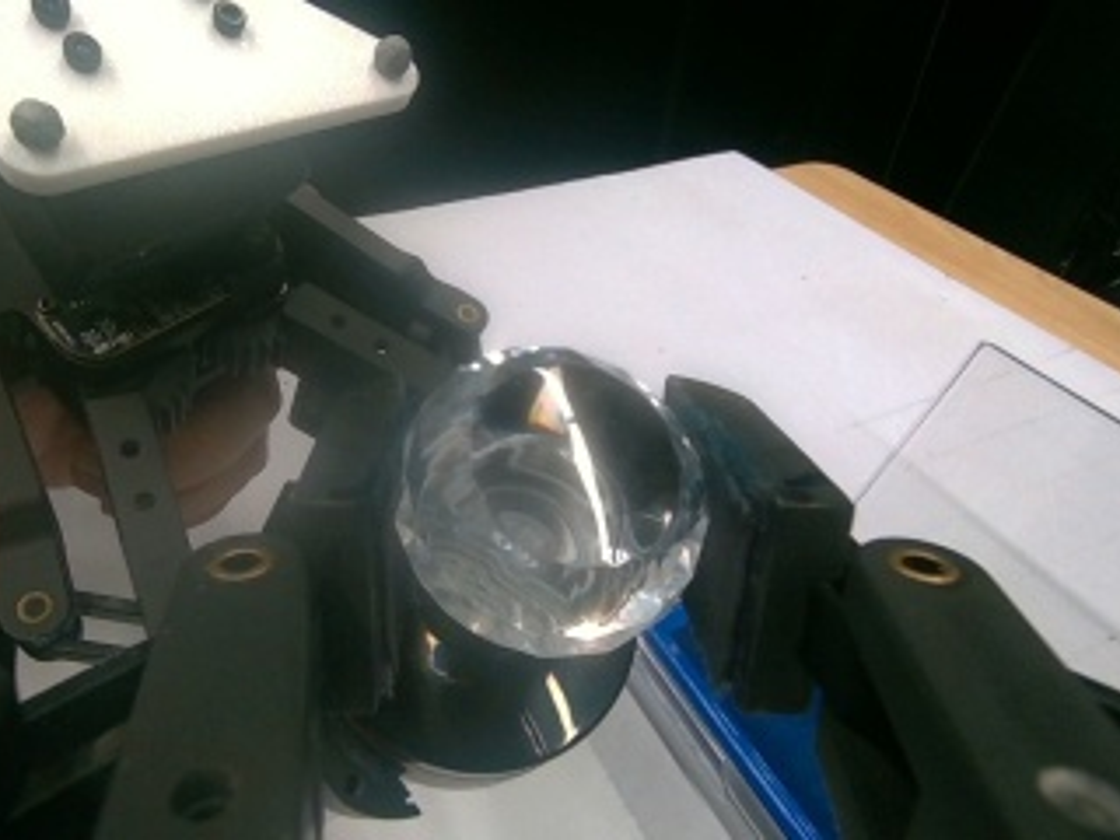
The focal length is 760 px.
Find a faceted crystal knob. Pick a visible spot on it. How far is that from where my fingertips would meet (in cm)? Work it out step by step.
Where the fingertips would meet: at (534, 464), depth ≈ 11.2 cm
Faceted crystal knob: at (533, 582), depth ≈ 7.9 cm
Ahead = object depth - fingertip depth = 7.9 - 11.2 = -3.3 cm
Right of the fingertips ≈ -0.3 cm
Down from the fingertips ≈ 1.0 cm
Straight-line distance = √(ahead² + right² + down²) = √((-3.3)² + (-0.3)² + 1.0²) = 3.5 cm
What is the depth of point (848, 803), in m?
0.067
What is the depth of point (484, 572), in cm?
8.0
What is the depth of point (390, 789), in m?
0.106
